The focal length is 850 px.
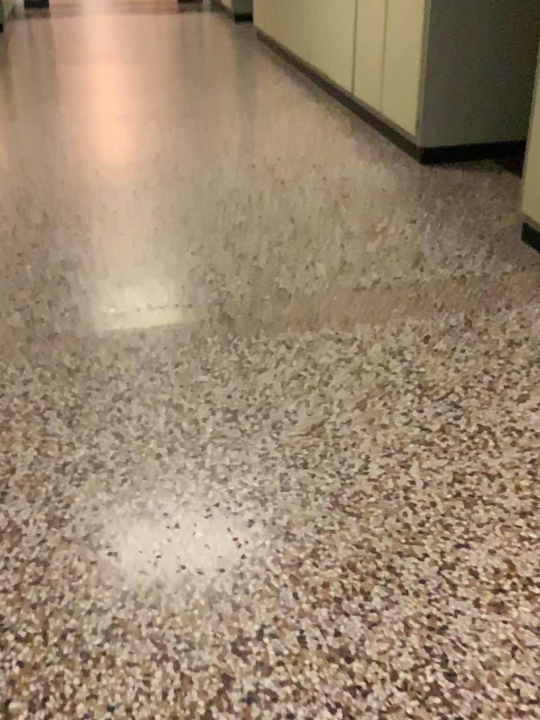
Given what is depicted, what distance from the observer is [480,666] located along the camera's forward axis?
1.71 meters

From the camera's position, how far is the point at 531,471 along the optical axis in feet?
7.36

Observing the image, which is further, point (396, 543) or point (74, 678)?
point (396, 543)

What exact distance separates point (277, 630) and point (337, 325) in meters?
1.40

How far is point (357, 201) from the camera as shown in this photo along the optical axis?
4123mm

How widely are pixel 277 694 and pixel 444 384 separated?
4.08ft

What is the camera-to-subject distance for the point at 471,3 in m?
4.27

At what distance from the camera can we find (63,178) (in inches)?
176

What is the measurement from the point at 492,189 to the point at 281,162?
1.14 meters

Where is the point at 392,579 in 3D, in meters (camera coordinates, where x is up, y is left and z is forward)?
(-0.48, -0.27, 1.91)

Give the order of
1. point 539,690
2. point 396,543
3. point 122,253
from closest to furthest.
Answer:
point 539,690
point 396,543
point 122,253

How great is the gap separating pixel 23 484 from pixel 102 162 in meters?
2.89

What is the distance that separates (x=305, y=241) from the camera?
3673 mm

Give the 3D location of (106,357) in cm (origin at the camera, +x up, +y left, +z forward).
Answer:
(1, 54, 279)

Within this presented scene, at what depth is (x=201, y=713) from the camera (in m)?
1.61

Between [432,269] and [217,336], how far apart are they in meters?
1.00

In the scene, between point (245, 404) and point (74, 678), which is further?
point (245, 404)

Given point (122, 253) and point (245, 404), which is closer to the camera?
point (245, 404)

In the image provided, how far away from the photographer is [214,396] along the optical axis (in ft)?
8.49

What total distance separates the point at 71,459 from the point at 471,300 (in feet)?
5.28

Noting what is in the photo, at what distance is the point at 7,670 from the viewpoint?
1687 mm

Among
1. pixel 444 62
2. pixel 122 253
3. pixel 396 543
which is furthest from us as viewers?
pixel 444 62

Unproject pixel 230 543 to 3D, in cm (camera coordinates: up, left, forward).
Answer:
(-43, 9, 202)
